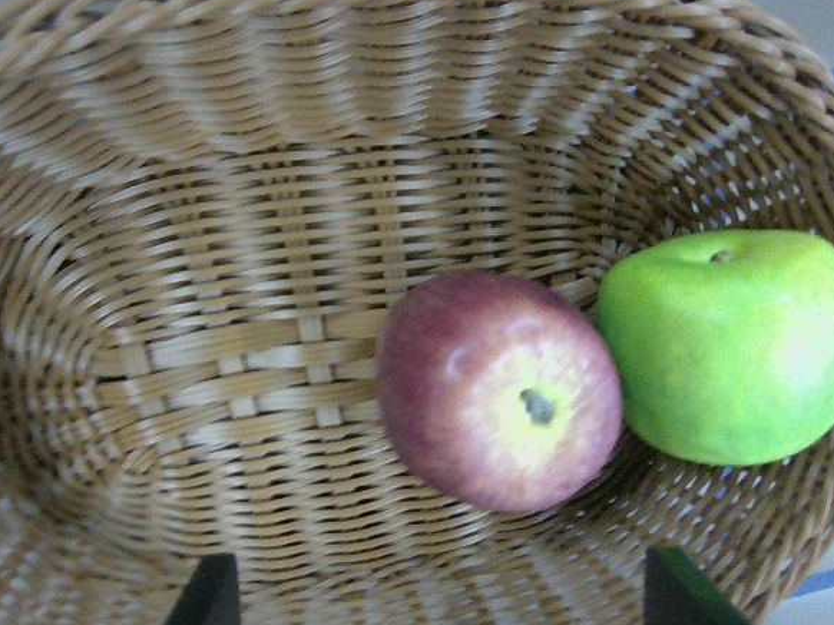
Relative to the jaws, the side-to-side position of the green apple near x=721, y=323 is 82 millimeters right.
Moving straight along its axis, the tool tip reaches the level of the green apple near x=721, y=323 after 35 millimeters.
